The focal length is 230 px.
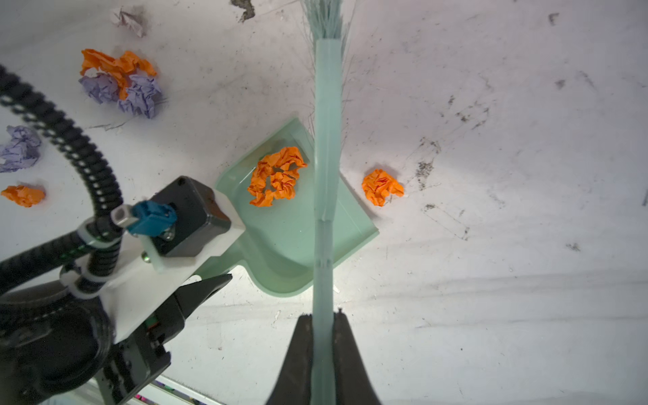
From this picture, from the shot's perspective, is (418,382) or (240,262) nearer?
(240,262)

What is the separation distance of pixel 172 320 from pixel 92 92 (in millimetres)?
270

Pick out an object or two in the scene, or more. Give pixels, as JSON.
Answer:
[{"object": "orange wad", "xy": [24, 195]}, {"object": "purple wad", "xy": [19, 147]}, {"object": "mint-green brush", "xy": [327, 140]}]

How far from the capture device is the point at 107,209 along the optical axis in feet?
0.31

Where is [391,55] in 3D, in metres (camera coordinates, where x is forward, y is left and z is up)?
(0.231, -0.072, 0.133)

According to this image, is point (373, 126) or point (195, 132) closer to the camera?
point (373, 126)

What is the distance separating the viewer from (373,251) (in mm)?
247

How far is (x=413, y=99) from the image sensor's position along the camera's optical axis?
0.23 m

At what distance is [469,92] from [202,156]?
0.29 m

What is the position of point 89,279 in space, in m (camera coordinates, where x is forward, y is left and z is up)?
(0.106, 0.107, -0.036)

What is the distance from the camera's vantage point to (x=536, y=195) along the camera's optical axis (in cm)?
22.1

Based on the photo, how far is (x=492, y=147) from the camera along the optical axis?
0.22m

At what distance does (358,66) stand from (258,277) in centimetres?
22.4

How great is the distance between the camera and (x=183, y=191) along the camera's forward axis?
121 mm

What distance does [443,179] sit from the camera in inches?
9.14

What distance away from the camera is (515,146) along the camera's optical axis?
8.70 inches

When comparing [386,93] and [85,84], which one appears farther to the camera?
[85,84]

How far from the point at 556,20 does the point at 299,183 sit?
28.1cm
